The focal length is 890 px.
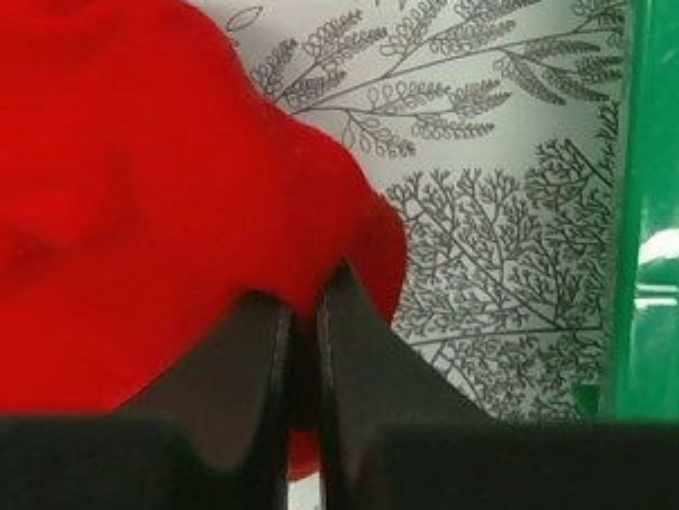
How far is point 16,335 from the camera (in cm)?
20.4

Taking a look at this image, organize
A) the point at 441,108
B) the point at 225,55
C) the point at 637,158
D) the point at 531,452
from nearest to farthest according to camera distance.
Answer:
the point at 531,452
the point at 637,158
the point at 225,55
the point at 441,108

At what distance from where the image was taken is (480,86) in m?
0.192

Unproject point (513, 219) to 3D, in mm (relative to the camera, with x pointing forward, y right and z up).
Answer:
(201, 39, 9)

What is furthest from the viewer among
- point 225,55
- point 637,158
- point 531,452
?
point 225,55

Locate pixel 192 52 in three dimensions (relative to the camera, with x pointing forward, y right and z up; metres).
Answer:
(0.169, -0.029, 0.040)

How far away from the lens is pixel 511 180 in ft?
0.650

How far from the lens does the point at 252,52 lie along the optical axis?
19.3 centimetres

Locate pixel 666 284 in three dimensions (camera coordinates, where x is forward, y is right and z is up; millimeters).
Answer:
(138, 50, -4)

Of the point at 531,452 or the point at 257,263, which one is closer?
the point at 531,452

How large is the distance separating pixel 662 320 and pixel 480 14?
80 millimetres

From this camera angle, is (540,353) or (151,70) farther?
(540,353)

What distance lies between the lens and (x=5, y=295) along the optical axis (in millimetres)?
201

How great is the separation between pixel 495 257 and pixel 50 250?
3.93 inches

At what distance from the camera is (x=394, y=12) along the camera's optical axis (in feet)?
0.618

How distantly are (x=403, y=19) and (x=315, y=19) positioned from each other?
0.019 metres

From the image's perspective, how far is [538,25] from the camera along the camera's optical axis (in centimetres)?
18.7

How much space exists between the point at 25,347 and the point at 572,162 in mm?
131

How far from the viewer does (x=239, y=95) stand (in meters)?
0.165

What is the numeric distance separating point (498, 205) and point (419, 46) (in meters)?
0.040

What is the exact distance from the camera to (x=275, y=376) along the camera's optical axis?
93 millimetres

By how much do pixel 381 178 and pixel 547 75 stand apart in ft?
0.141

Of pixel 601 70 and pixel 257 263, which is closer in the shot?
pixel 257 263
